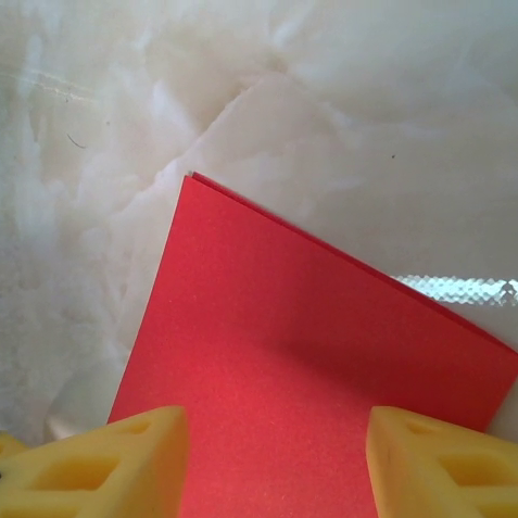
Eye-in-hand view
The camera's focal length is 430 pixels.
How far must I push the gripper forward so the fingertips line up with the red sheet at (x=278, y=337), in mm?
20 mm
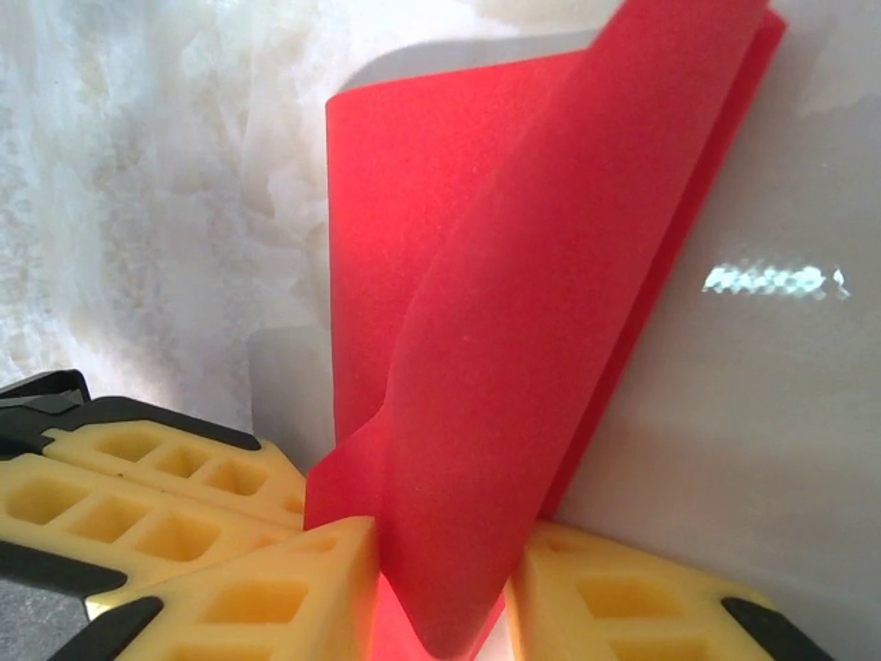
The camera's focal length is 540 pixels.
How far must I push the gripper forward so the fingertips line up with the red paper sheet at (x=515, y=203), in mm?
7 mm
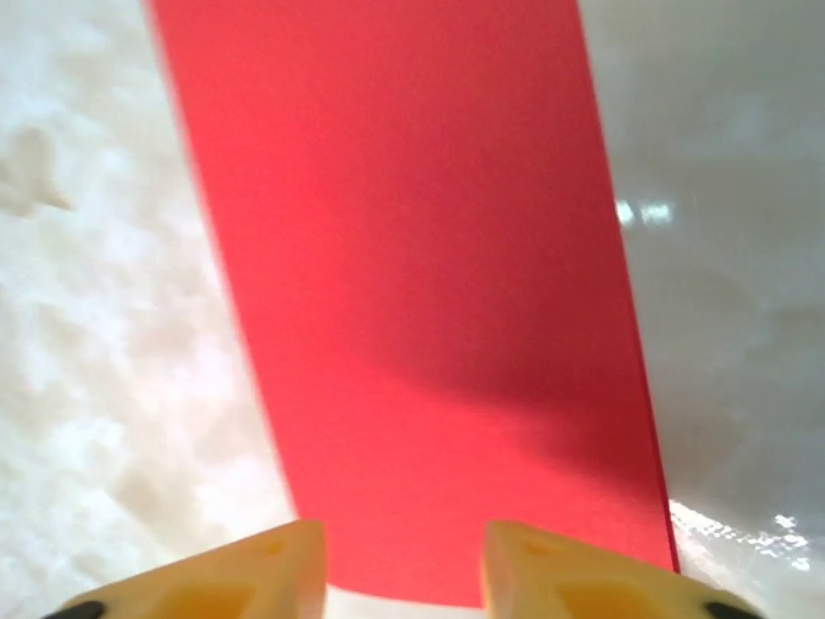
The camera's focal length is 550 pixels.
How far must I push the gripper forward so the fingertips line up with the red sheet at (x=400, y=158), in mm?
45 mm
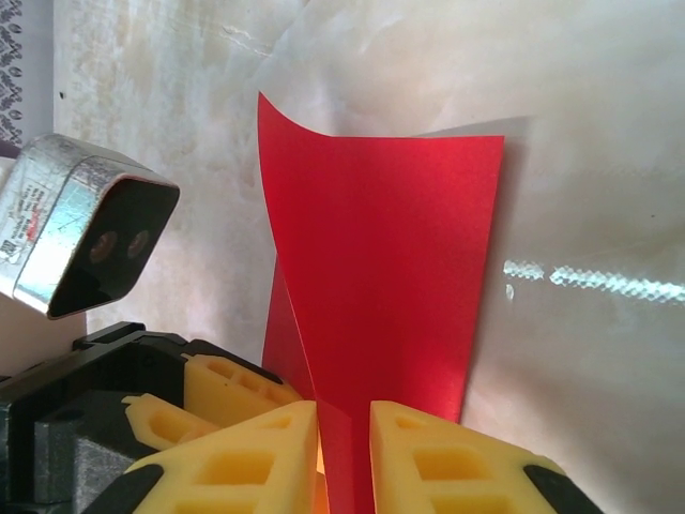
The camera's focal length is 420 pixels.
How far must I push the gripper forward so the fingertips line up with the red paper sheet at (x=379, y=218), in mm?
51 mm
